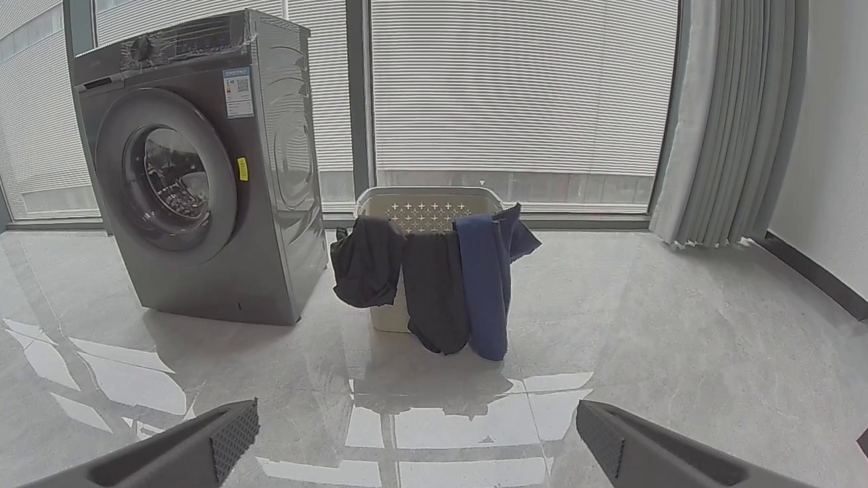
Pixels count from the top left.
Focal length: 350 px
Looking at the black garment located at (433, 258) and the laundry basket located at (419, 208), the one further back is the laundry basket.
The black garment located at (433, 258) is roughly 14 centimeters across.
